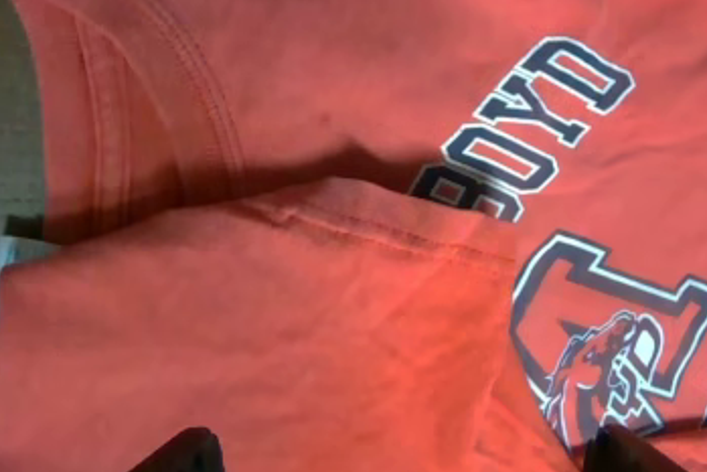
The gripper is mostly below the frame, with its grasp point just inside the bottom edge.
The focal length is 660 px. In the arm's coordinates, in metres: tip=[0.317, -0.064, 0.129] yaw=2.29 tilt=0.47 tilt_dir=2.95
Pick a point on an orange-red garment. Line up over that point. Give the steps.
Orange-red garment: at (687, 61)
Spot straight below the gripper: (259, 274)
Gap right in the image ≈ 0.178 m
Gap up in the image ≈ 0.073 m
Image right, in the arm's axes = (cos(yaw), sin(yaw)) = (cos(2.29), sin(2.29)) = (-0.659, 0.752)
Image up, in the arm's axes = (-sin(yaw), cos(yaw)) = (-0.752, -0.659)
Move = gap right · image right + gap up · image up = 0.178 · (-0.659, 0.752) + 0.073 · (-0.752, -0.659) = (-0.172, 0.086) m
Goal = tip + move = (0.317, -0.064) + (-0.172, 0.086) = (0.145, 0.022) m
Distance to move = √((-0.172)² + 0.086²) = 0.192 m
Already lined up (within 0.02 m)? 0.192 ≥ 0.02, so no
